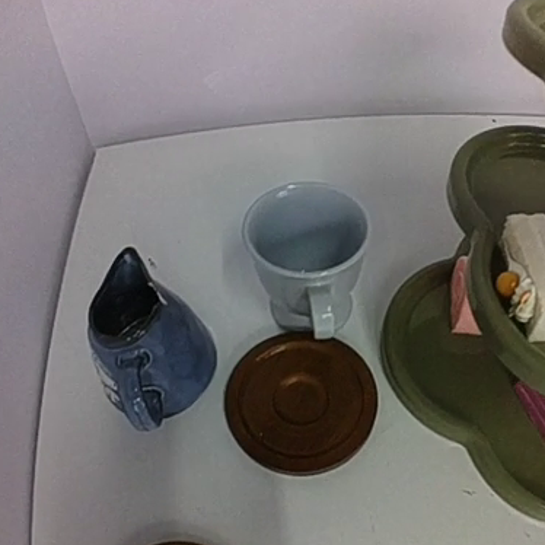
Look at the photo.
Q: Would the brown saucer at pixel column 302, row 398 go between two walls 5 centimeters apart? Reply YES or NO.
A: NO.
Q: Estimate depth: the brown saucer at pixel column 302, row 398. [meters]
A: 0.354 meters.
